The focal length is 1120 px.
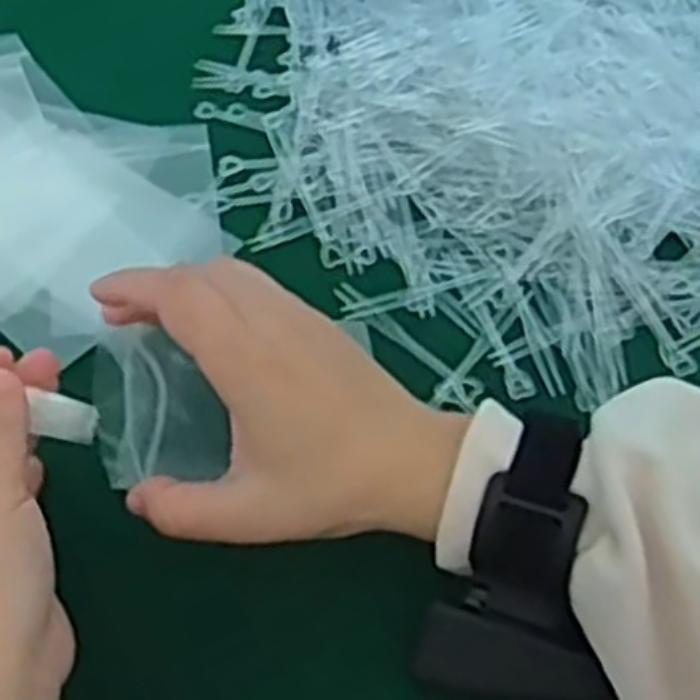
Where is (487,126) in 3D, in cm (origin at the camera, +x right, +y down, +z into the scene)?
(6.8, -11.0, 55.1)

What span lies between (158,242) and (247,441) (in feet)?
0.599

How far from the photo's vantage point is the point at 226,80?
60.7 centimetres

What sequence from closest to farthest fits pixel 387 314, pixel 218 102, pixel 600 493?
pixel 600 493
pixel 387 314
pixel 218 102

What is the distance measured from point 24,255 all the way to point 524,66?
263 millimetres

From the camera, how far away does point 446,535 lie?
39.3 centimetres

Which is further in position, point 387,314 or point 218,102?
point 218,102

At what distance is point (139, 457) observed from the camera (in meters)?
0.419

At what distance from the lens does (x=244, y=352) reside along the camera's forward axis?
391mm

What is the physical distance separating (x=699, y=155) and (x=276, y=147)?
8.13 inches

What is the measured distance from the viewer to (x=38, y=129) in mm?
574

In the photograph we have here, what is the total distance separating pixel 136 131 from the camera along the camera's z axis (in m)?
0.581

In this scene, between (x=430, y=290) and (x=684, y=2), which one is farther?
(x=684, y=2)

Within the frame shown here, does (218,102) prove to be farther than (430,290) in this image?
Yes

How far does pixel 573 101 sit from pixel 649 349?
0.134m

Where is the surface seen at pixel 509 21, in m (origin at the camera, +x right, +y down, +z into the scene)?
(0.083, -0.171, 0.585)

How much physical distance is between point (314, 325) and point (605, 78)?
9.60 inches

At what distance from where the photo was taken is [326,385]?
1.288ft

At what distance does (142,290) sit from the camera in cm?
39.3

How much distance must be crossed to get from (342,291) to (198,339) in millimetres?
144

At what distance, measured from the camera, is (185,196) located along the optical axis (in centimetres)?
56.0

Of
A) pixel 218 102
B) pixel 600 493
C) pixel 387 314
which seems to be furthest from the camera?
pixel 218 102

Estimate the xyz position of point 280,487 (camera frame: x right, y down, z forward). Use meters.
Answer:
(-0.024, 0.048, 0.392)
